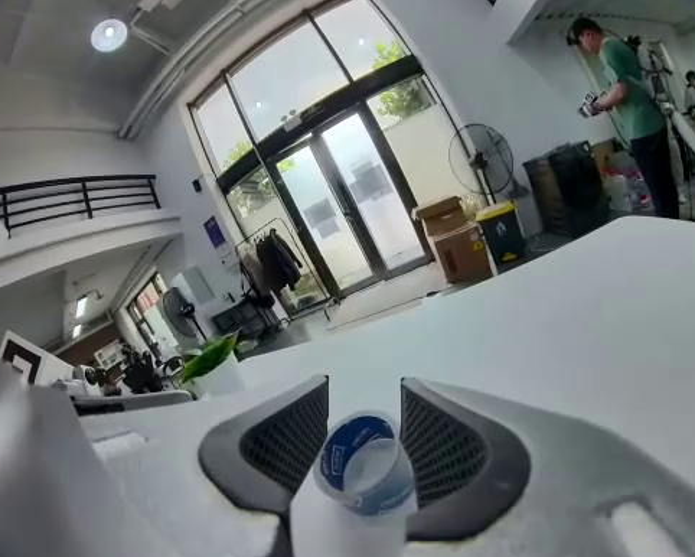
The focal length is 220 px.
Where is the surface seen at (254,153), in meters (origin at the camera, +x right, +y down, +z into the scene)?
(-1.386, -1.811, 2.826)

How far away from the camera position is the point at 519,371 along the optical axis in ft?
0.642

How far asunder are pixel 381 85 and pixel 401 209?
5.430 ft

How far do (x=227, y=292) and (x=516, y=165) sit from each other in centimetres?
449.0

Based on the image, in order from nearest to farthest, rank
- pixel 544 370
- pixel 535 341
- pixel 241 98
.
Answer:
pixel 544 370 < pixel 535 341 < pixel 241 98

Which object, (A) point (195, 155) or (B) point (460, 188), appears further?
(A) point (195, 155)

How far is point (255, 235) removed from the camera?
2.978m

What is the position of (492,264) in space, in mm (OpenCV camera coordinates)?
(1447, -131, 1916)

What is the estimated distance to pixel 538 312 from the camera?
0.243 m

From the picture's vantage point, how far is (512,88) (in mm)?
1575

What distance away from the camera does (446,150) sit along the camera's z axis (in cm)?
230.0

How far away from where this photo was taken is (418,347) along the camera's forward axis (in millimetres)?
331

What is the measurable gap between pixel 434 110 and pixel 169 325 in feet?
18.374

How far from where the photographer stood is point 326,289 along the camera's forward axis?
10.686 feet

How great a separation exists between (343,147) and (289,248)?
152.2 centimetres

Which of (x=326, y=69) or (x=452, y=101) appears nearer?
(x=452, y=101)

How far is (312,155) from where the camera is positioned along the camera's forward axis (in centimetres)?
271.9

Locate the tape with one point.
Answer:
[366,468]
